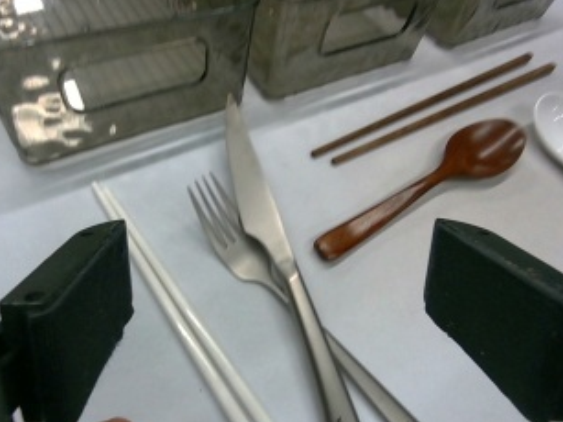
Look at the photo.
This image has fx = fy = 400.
farthest of the spot at (59, 155) and the spot at (400, 129):
The spot at (400, 129)
camera-to-spot at (353, 184) distance:
262 millimeters
depth difference (the spot at (364, 224) farther than the spot at (257, 384)):
55 millimeters
Euclidean distance the spot at (142, 195) to the spot at (217, 351):
101 millimeters
the spot at (142, 195) depth:
229 millimeters
the spot at (217, 351) z distance from camera:
188 millimeters
